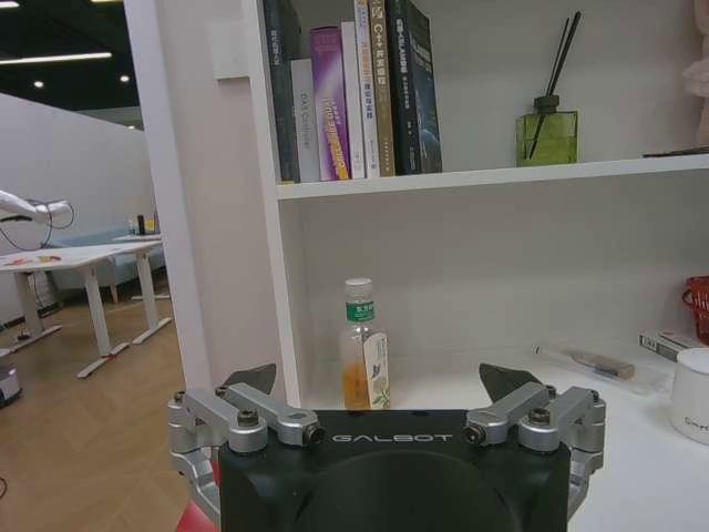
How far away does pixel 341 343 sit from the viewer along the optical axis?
0.632 metres

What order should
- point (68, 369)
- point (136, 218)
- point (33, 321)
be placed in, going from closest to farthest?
point (68, 369), point (33, 321), point (136, 218)

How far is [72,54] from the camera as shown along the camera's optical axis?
4.556m

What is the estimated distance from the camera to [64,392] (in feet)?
8.520

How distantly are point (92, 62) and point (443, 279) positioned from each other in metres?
5.077

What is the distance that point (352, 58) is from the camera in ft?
1.901

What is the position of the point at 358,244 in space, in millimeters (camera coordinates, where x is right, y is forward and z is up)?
(3, 813, 52)

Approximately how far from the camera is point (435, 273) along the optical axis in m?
0.826

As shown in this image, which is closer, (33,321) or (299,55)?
(299,55)

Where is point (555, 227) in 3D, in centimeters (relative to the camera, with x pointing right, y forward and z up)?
(37.1, 81.1, 8.4)

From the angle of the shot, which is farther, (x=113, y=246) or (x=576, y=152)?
(x=113, y=246)

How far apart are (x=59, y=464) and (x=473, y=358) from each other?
6.477 feet

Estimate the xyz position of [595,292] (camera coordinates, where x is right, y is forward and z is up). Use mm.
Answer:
(460, 837, -37)

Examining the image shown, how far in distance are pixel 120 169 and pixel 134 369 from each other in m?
3.493

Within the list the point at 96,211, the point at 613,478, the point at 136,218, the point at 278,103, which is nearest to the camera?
the point at 613,478

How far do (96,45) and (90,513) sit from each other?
5.297 metres

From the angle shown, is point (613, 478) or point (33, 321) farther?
point (33, 321)

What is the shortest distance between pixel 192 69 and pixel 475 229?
578mm

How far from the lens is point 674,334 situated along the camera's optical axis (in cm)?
80.4

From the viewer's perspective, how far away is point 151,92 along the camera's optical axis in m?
0.754

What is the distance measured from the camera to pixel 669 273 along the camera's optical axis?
83.2 cm

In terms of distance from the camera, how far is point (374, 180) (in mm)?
556

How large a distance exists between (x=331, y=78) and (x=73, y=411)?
8.307 feet
